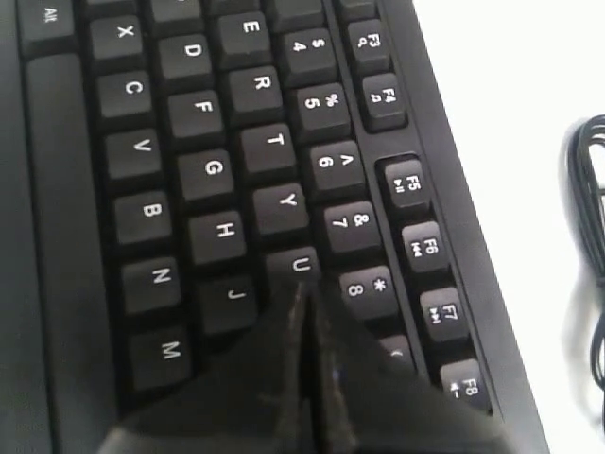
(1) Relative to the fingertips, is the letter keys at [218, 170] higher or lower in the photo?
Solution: higher
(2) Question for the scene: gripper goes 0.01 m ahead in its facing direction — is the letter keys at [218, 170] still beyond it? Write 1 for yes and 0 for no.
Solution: 1
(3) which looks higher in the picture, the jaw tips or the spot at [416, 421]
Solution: the jaw tips
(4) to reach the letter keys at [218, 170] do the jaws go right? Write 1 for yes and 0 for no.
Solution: 0
